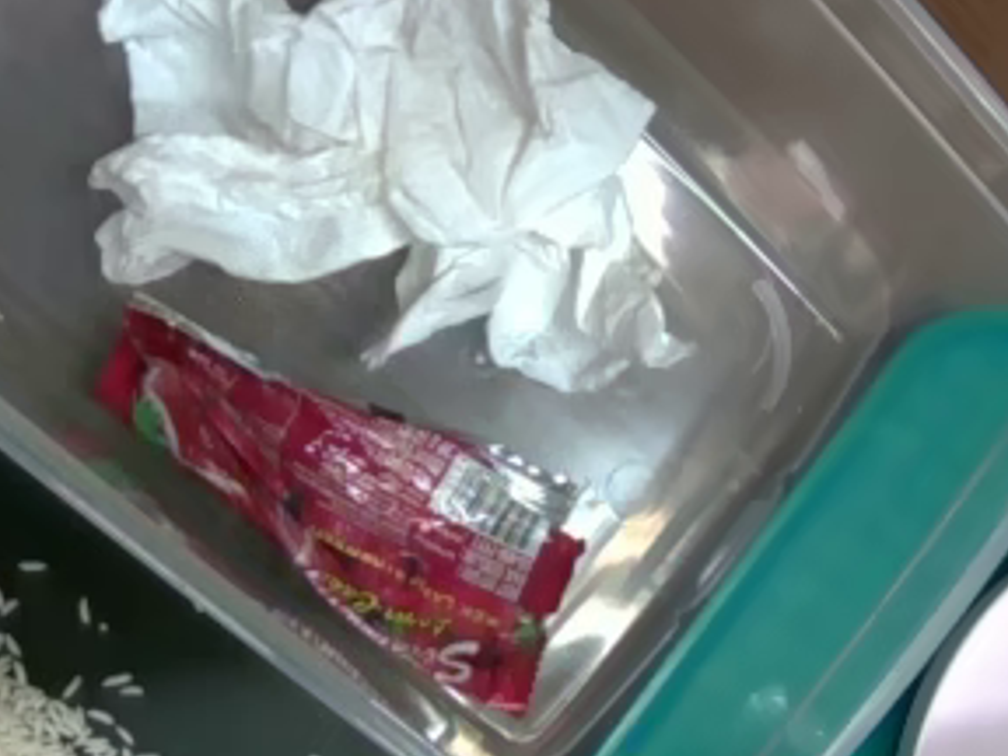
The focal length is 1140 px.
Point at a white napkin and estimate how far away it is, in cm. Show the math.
Position in the image: (369, 127)
Endpoints: (138, 138), (638, 138)
Apparent span = 638 - 138 = 500 px
True span ≈ 11.9 cm
Distance from the camera = focal length × true span / apparent span = 1140 × 11.9 / 500 = 27.1 cm
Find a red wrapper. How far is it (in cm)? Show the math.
Position in the image: (407, 516)
Endpoints: (100, 383), (554, 610)
Apparent span = √((554 - 100)² + (610 - 383)²) = 508 px
True span ≈ 13.1 cm
Distance from the camera = focal length × true span / apparent span = 1140 × 13.1 / 508 = 29.4 cm
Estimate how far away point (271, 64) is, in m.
0.260
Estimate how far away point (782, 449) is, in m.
0.338
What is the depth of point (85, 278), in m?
0.294
